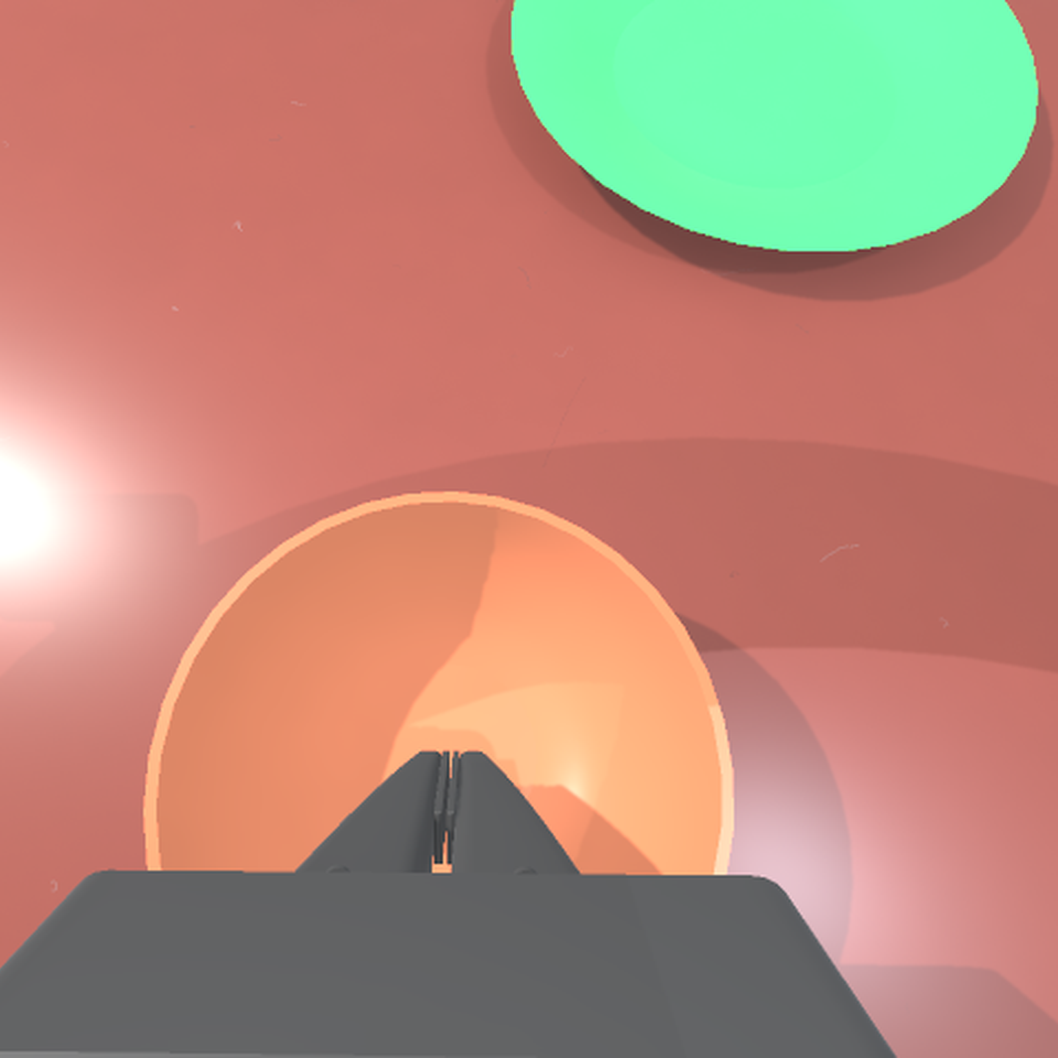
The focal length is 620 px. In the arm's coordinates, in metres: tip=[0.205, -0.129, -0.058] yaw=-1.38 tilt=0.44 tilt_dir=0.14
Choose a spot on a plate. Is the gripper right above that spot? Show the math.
Plate: pixel (785, 111)
Where the gripper would land: (453, 766)
Error right in the picture ≈ 0.151 m
Error up in the picture ≈ 0.290 m
Picture right, in the arm's axes = (cos(yaw), sin(yaw)) = (cos(-1.38), sin(-1.38)) = (0.190, -0.982)
Picture up, in the arm's axes = (-sin(yaw), cos(yaw)) = (0.982, 0.190)
Move = error right × picture right + error up × picture up = 0.151 × (0.190, -0.982) + 0.290 × (0.982, 0.190) = (0.313, -0.093) m
New position = tip + move = (0.205, -0.129) + (0.313, -0.093) = (0.518, -0.222) m
Length of the move = √(0.313² + (-0.093)²) = 0.327 m
Lined up (within 0.02 m)? 0.327 ≥ 0.02, so no
